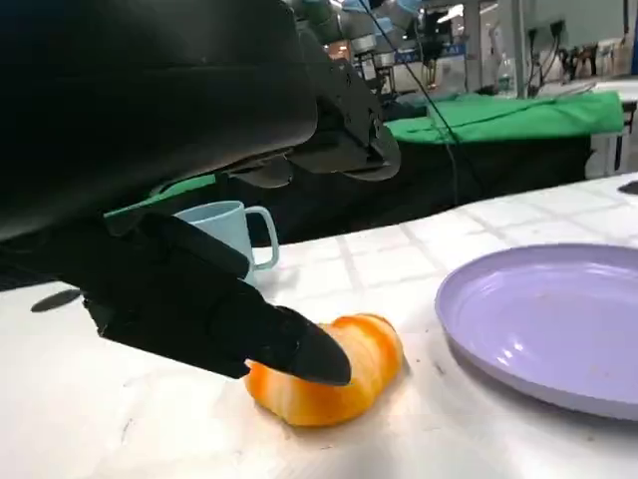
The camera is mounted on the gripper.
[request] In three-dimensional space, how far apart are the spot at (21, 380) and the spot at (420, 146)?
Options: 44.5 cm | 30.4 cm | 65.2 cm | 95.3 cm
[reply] 65.2 cm
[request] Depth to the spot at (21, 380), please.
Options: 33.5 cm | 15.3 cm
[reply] 33.5 cm
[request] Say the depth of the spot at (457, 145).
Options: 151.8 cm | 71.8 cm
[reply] 71.8 cm
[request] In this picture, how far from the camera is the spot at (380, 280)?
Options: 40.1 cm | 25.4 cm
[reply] 40.1 cm
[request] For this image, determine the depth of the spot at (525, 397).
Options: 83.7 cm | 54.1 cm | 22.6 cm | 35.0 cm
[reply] 22.6 cm
